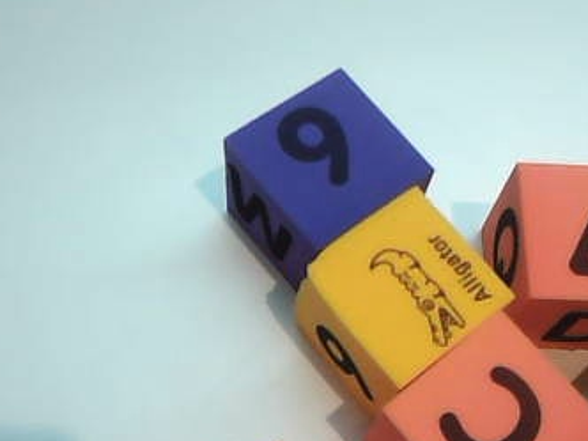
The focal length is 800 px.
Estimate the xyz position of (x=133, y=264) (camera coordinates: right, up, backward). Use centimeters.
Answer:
(-5.8, -1.6, -30.0)

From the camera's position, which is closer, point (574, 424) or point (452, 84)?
point (574, 424)

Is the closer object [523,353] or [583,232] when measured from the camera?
[523,353]

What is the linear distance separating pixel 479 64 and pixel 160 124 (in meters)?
0.138

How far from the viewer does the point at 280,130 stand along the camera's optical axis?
0.271 metres

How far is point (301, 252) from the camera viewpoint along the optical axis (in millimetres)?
264

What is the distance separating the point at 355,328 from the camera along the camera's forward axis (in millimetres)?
240

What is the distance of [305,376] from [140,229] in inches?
3.25

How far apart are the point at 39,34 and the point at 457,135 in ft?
0.568

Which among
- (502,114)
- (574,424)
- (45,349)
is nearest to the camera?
(574,424)

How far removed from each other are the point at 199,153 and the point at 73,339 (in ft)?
0.283

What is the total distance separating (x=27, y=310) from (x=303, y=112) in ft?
0.388

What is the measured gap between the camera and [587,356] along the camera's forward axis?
0.951 ft

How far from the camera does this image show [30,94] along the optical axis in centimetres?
33.2

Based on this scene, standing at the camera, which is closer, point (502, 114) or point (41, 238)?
point (41, 238)

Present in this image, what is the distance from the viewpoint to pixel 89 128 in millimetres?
326

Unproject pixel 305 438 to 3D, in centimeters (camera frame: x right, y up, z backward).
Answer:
(0.4, -7.5, -27.3)

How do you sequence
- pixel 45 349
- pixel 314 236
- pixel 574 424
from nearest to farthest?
pixel 574 424, pixel 314 236, pixel 45 349

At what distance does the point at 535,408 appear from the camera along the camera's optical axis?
229mm

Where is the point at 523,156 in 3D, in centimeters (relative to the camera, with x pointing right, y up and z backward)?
(9.5, 2.7, -33.0)

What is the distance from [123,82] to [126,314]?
9.9 cm

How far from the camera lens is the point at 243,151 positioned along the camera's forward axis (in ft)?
0.874

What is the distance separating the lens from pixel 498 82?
0.347 metres
